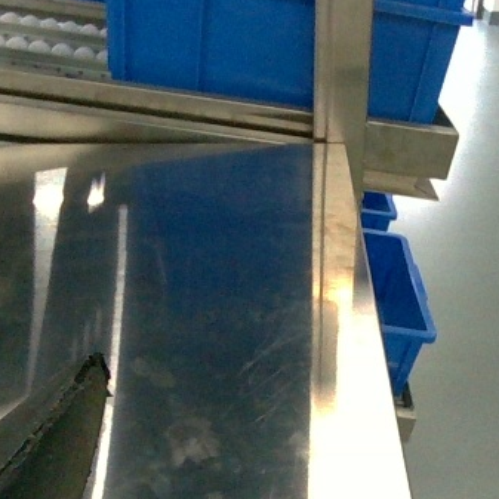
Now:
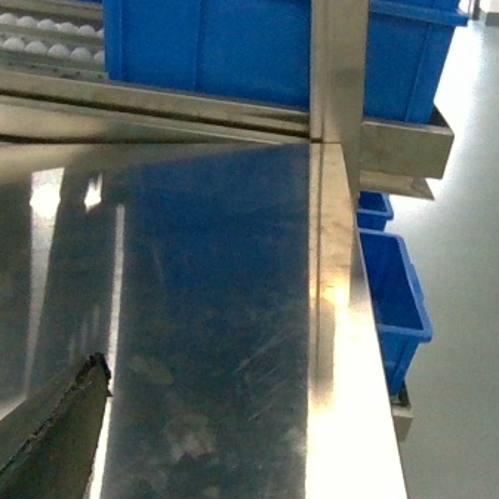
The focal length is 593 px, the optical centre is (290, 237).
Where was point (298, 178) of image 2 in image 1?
[301, 178]
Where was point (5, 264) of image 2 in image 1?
[7, 265]
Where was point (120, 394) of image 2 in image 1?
[122, 397]
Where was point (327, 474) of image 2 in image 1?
[331, 479]
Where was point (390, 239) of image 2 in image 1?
[393, 239]
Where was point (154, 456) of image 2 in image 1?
[156, 461]
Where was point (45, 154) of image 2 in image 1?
[48, 154]
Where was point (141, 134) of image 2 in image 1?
[144, 133]
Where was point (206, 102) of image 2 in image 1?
[209, 102]
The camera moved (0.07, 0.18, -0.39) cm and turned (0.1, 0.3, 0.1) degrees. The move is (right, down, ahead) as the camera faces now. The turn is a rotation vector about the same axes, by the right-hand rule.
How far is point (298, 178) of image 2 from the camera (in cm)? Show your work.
In image 1: (301, 178)
Lens distortion: small
Without the rotation = (301, 178) rotated by (-0.1, -0.3, -0.1) degrees = (298, 179)
Shift in y = 179 - 178 = 1 px, too small to triangulate
Estimated depth ≈ 66.5 cm
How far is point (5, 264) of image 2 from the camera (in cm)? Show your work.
In image 1: (7, 265)
Lens distortion: small
Without the rotation = (7, 265) rotated by (-0.1, -0.3, -0.1) degrees = (3, 267)
Shift in y = 267 - 264 = 3 px, too small to triangulate
Estimated depth ≈ 50.3 cm
